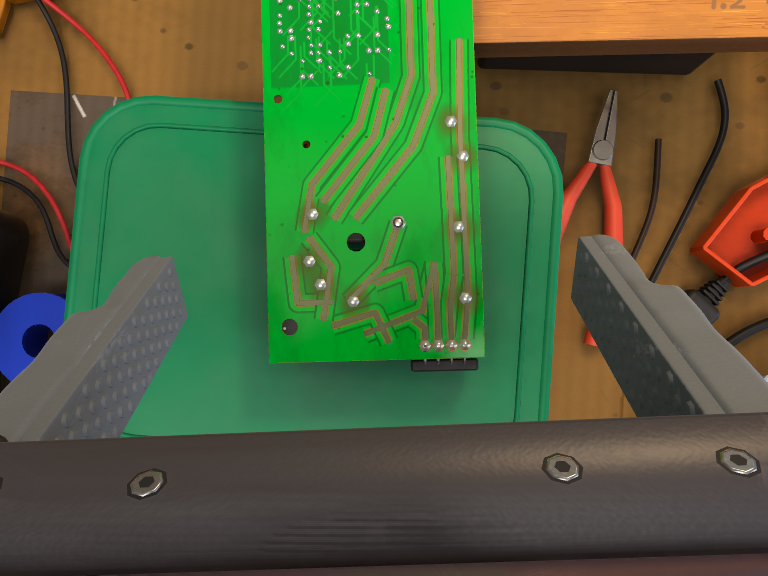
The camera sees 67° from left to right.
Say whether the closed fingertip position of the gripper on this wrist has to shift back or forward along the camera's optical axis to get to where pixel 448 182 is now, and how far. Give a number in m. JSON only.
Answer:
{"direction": "forward", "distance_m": 0.056}

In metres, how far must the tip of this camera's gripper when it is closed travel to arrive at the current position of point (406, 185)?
0.069

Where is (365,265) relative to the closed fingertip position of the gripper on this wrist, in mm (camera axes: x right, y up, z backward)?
(-5, 6, -57)

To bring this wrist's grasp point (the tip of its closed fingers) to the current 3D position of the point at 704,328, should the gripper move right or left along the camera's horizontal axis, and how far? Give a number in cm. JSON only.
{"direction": "right", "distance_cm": 6.6}

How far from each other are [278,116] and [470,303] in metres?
0.103

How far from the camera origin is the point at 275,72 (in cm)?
22.4

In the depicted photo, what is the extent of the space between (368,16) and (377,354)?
13.0 centimetres

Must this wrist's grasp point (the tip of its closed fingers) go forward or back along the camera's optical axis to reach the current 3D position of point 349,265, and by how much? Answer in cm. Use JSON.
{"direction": "forward", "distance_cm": 5.7}

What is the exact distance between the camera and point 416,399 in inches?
9.78

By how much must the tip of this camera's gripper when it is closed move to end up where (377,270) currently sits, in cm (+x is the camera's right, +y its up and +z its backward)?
(0.0, 0.4, -5.6)

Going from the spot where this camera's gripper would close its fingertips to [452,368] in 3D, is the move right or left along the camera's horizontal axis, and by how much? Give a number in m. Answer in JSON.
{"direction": "right", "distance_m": 0.029}

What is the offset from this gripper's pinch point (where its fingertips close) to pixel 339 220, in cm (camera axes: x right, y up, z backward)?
(-1.5, 2.3, -5.8)

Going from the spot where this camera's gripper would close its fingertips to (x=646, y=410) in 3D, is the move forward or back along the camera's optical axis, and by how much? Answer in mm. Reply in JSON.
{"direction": "back", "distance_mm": 48}

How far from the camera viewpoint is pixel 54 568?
62mm

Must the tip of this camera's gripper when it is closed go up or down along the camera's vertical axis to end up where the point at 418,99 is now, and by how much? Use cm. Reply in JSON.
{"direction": "up", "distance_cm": 6.9}

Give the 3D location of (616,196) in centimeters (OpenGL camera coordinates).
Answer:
(13.2, 5.2, -32.8)

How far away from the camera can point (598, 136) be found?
330 millimetres

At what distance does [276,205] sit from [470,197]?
0.074 meters

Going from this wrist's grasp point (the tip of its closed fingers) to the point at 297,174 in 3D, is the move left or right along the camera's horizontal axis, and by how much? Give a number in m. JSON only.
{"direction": "left", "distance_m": 0.031}

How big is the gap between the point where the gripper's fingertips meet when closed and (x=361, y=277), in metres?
0.057
